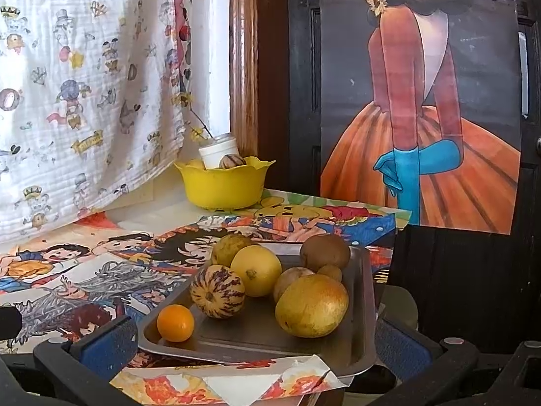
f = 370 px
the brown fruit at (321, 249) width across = 4 centimetres
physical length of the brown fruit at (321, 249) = 6 centimetres
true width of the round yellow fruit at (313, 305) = 5 centimetres
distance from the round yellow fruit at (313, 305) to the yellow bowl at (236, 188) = 47 centimetres
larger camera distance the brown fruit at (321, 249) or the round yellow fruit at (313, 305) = the brown fruit
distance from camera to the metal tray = 31 centimetres
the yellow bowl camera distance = 73 centimetres
